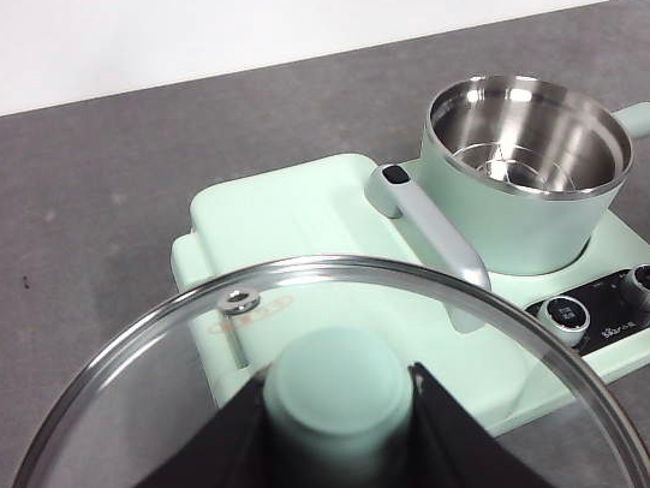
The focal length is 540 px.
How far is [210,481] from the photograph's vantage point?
0.078 meters

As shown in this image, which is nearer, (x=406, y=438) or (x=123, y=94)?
(x=406, y=438)

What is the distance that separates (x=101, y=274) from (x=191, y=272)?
0.462 ft

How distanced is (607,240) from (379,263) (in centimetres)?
34.4

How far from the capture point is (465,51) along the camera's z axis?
0.802 metres

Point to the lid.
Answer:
[162, 398]

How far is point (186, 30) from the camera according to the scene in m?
0.682

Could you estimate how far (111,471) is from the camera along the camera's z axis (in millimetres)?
147

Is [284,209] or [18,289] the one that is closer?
[284,209]

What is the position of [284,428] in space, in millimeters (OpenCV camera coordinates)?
(-8, 35, 104)

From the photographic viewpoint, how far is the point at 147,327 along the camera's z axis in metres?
0.172

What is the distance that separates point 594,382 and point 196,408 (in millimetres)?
117

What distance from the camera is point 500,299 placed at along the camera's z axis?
0.181 m

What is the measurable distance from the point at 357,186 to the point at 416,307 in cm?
26.5

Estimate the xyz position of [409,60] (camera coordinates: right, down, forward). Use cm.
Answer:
(12.0, -26.0, 77.9)

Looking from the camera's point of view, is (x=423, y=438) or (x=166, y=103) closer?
(x=423, y=438)

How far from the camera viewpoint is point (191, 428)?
160mm

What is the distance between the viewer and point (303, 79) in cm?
73.3
